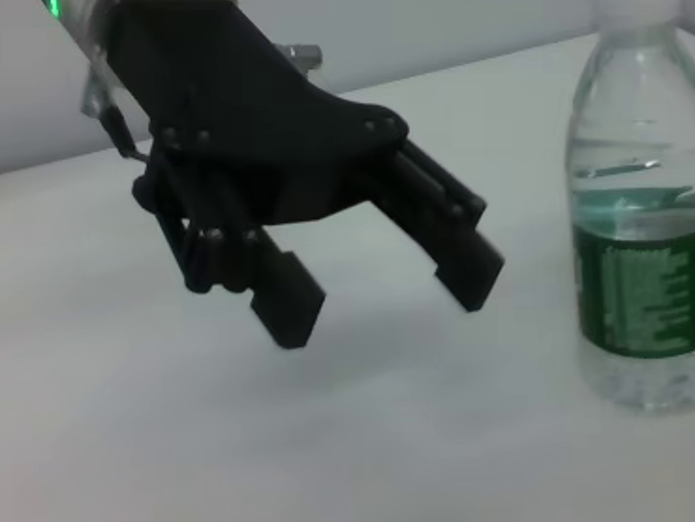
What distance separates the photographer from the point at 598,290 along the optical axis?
0.444 m

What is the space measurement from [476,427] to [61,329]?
241mm

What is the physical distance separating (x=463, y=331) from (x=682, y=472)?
0.138 meters

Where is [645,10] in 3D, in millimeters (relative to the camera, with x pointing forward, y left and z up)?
(391, -104, 88)

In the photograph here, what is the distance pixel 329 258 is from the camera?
24.58 inches

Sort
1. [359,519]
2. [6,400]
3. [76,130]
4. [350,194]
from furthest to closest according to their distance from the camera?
[76,130], [6,400], [359,519], [350,194]

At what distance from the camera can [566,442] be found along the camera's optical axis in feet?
1.501

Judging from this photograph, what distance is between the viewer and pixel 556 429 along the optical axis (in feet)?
1.528

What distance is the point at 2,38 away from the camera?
2.524 feet

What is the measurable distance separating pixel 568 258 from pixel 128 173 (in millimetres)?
328

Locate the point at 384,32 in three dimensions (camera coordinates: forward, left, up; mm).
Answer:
(839, -27, 170)

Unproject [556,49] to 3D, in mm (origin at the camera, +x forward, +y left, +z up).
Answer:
(855, -160, 161)

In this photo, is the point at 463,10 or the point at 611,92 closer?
the point at 611,92

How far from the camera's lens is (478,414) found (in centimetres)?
48.3

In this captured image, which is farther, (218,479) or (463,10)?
(463,10)

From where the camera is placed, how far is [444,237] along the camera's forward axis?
1.170 ft

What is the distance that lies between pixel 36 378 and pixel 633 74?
12.79 inches

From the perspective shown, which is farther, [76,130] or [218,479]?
[76,130]

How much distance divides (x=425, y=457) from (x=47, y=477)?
161 millimetres

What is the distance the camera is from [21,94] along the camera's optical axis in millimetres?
790

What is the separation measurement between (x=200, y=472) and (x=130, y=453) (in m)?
0.038

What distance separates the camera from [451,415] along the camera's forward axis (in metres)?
0.485

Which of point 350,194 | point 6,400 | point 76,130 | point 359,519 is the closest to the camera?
point 350,194
